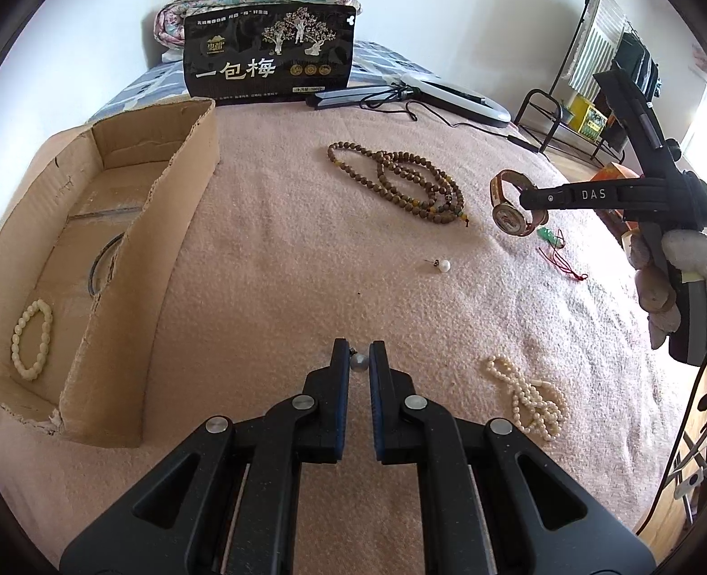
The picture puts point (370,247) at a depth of 0.19 m.
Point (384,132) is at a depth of 0.30 m.
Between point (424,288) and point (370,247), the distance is 0.05 m.
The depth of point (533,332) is 0.17 m.
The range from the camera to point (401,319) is 0.16 m.
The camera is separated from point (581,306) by 0.20 m.
